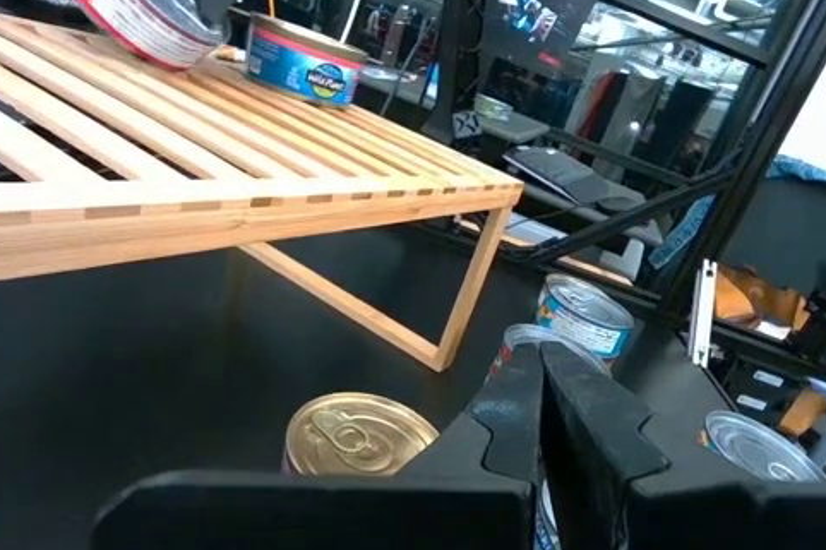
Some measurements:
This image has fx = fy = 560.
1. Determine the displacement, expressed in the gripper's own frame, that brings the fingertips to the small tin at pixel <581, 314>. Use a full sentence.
You'd move 8.2 cm to the right, 14.3 cm down and 34.8 cm forward.
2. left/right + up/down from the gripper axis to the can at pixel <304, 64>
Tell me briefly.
It's 11.2 cm to the left and 6.1 cm up.
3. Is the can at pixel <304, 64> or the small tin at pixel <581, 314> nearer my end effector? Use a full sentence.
Between the can at pixel <304, 64> and the small tin at pixel <581, 314>, the closer to the fingers is the can.
